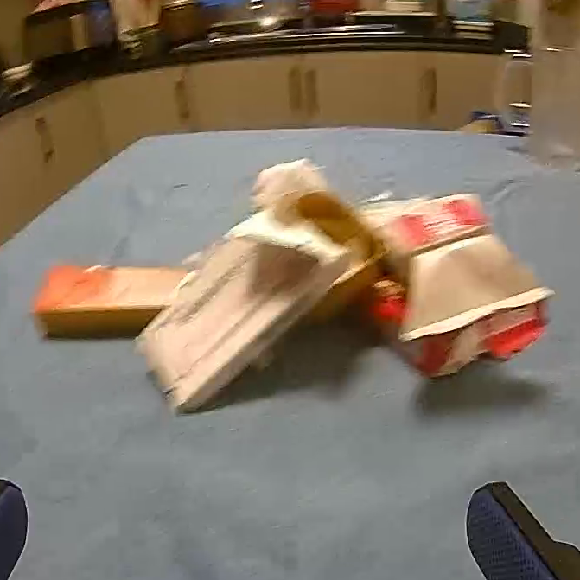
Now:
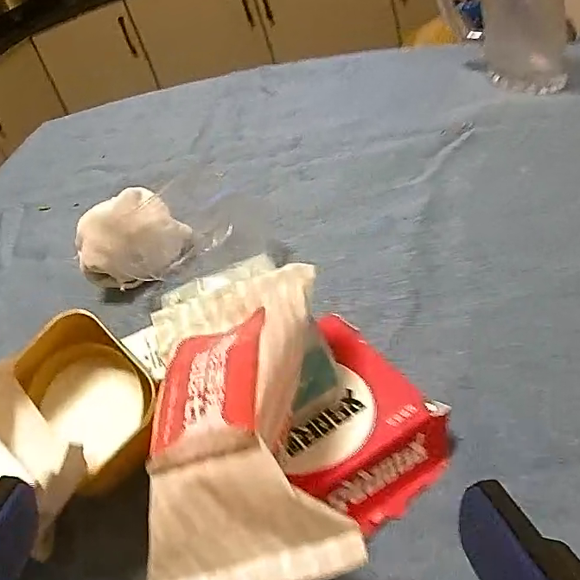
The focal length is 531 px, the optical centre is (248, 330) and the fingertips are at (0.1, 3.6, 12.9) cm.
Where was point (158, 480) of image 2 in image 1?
[421, 256]
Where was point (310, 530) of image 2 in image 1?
[515, 286]
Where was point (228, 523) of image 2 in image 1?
[466, 282]
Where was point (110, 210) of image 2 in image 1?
[291, 168]
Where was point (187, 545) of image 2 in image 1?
[440, 294]
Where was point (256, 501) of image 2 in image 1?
[484, 269]
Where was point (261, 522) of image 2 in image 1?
[488, 282]
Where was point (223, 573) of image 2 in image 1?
[463, 313]
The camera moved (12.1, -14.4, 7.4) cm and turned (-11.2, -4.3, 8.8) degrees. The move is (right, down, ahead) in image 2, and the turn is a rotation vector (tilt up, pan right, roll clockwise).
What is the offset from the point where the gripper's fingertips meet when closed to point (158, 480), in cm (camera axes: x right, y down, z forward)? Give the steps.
Same point in image 1: (421, 256)
Lens distortion: small
Without the rotation = (421, 256) rotated by (11.2, 4.3, -8.8) degrees = (454, 111)
Parallax in y = 111 - 480 = -369 px
Pixels from centre = 111 - 330 = -219 px
Depth = (focal length * move down - pixels from centre * move ahead) / parallax = (531 * (-14.4) - (-219) * 7.4) / (-369) = (-7646.4 - (-1620.6)) / (-369) = -6025.8 / (-369) = 16.3 cm
Right of the camera: about -2.9 cm
Down from the camera: about 4.8 cm
Offset = (right, down, depth) - fingertips = (-2.9, 4.8, 16.3) - (0.1, 3.6, 12.9) = (-3.0, 1.2, 3.4) cm
Between the fingers? no
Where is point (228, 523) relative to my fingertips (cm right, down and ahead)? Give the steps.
Same point in image 1: (466, 282)
Lens distortion: significant, but it mostly cancels in the depth
Without the rotation = (466, 282) rotated by (11.2, 4.3, -8.8) degrees = (506, 131)
Parallax in y = 131 - 523 = -392 px
Pixels from centre = 131 - 330 = -199 px
Depth = (focal length * move down - pixels from centre * move ahead) / parallax = (531 * (-14.4) - (-199) * 7.4) / (-392) = (-7646.4 - (-1472.6)) / (-392) = -6173.8 / (-392) = 15.7 cm
Right of the camera: about -0.6 cm
Down from the camera: about 6.0 cm
Offset = (right, down, depth) - fingertips = (-0.6, 6.0, 15.7) - (0.1, 3.6, 12.9) = (-0.7, 2.4, 2.8) cm
Between the fingers? no
